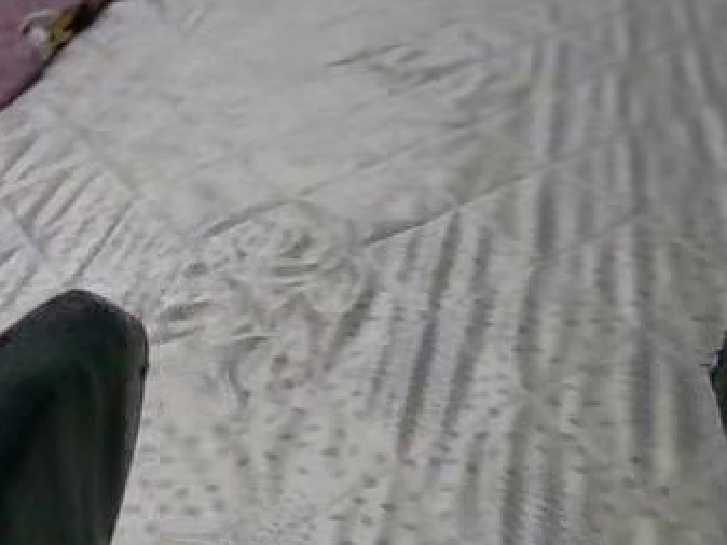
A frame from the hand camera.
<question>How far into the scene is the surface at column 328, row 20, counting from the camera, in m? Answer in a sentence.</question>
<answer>In this image, the depth of the surface at column 328, row 20 is roughly 1.02 m.</answer>
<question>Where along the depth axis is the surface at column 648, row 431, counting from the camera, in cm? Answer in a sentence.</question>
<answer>The camera is separated from the surface at column 648, row 431 by 51 cm.</answer>
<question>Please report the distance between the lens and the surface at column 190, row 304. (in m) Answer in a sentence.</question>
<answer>The surface at column 190, row 304 appears at a camera distance of 0.65 m.</answer>
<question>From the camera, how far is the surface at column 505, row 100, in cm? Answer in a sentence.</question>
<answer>Along the camera's viewing axis, the surface at column 505, row 100 is 83 cm out.</answer>
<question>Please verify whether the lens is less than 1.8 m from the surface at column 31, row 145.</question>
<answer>yes</answer>
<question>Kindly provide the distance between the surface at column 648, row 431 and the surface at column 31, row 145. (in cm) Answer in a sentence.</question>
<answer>Going straight from the surface at column 648, row 431 to the surface at column 31, row 145 covers 64 cm.</answer>
